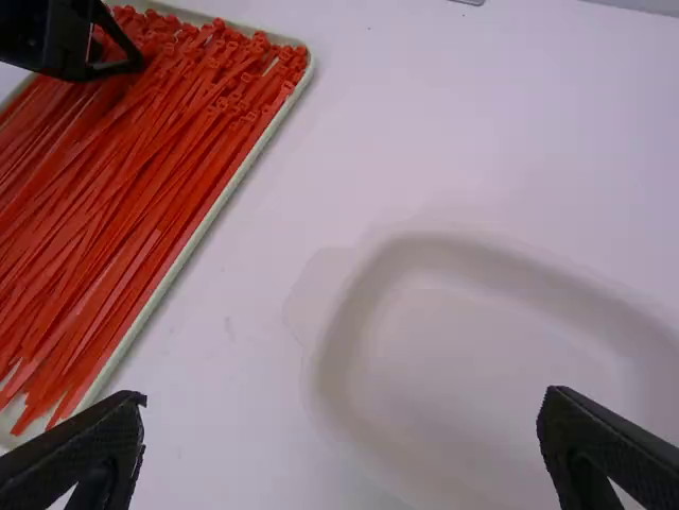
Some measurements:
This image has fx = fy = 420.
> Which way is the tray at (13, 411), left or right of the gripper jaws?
Left
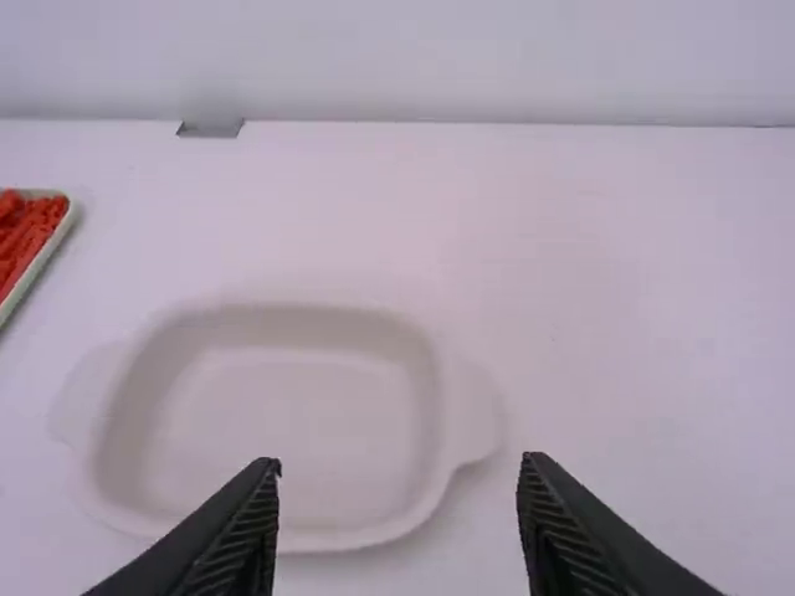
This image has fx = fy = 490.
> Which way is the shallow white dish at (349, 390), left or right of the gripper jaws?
Left
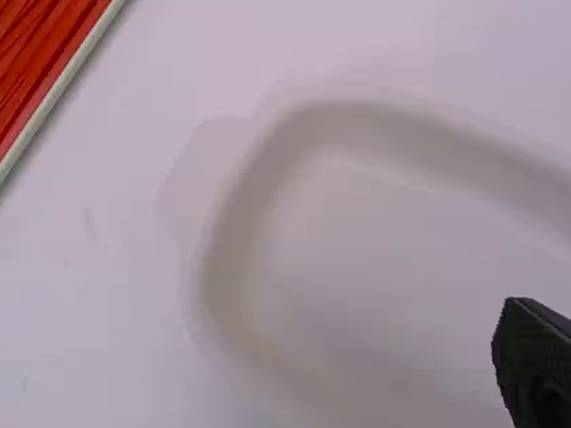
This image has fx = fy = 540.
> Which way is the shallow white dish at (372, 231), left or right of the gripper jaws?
Right
